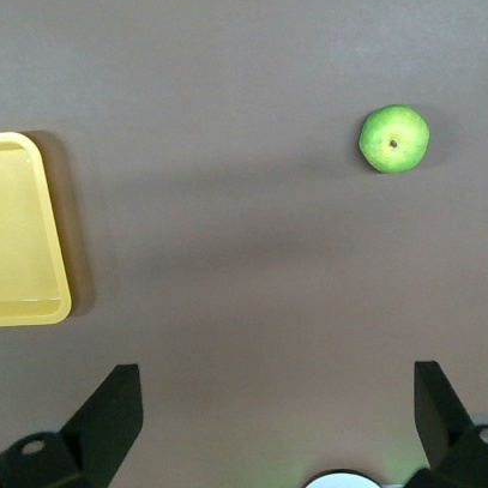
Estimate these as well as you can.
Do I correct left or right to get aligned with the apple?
right

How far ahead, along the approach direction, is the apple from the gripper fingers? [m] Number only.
0.355

